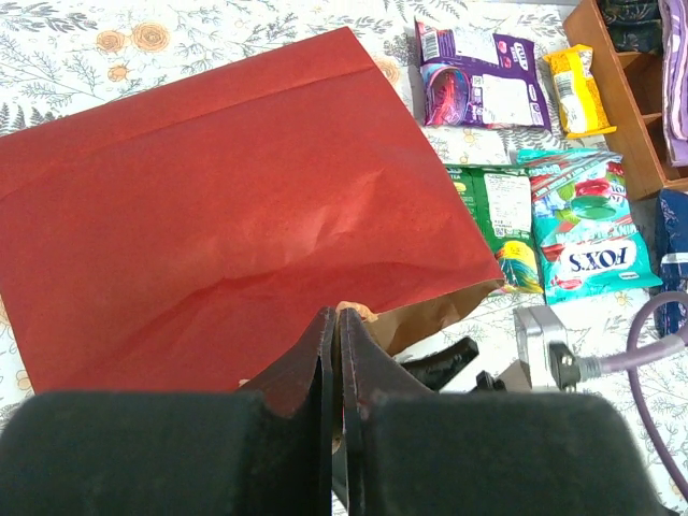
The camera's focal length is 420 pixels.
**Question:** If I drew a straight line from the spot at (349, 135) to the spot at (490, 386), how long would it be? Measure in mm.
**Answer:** 194 mm.

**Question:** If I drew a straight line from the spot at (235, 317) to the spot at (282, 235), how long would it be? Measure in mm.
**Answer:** 52 mm.

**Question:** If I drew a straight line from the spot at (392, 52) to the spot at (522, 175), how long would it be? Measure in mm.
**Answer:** 214 mm.

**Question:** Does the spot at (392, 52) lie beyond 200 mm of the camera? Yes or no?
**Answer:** Yes.

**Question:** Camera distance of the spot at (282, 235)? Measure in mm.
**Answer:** 236 mm.

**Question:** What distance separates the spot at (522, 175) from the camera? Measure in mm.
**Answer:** 470 mm.

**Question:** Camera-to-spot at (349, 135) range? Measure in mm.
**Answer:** 268 mm.

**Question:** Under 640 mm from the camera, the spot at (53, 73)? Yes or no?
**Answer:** Yes.

